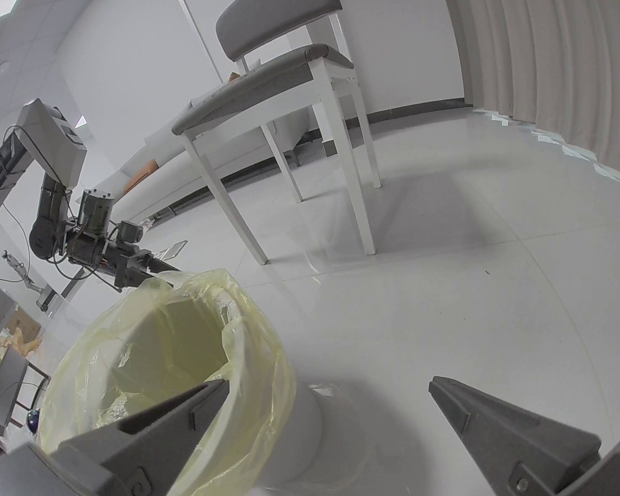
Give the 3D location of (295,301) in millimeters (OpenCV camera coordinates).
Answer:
(-34, 124, 495)

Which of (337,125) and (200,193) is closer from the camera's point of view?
(337,125)

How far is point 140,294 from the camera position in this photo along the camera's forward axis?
0.766ft

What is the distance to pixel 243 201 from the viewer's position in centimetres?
125.4

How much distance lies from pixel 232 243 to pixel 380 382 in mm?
760

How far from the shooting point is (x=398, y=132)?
1306 mm

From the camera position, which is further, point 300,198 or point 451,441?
point 300,198

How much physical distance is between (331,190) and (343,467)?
0.88 meters

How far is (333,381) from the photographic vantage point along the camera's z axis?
31.8 centimetres

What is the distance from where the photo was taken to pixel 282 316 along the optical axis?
0.47 meters

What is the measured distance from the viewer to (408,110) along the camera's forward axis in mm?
1646

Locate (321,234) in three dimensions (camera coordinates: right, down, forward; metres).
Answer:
(0.035, -0.042, 0.668)

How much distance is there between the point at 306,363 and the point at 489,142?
122.4cm

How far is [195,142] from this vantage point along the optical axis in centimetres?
44.7

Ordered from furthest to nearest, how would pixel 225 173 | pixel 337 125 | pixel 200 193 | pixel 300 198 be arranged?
pixel 200 193 > pixel 225 173 > pixel 300 198 > pixel 337 125

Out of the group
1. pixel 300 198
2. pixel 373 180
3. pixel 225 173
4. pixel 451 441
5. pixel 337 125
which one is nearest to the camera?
pixel 451 441

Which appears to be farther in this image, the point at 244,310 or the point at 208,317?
the point at 208,317

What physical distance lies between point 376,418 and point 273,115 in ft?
1.73

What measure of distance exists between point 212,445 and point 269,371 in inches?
2.62

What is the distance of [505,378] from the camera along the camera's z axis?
0.672ft

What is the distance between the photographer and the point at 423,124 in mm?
1321

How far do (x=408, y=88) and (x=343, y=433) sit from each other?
87.03 inches

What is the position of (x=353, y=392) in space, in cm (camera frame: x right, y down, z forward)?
(6.7, 22.5, 29.1)
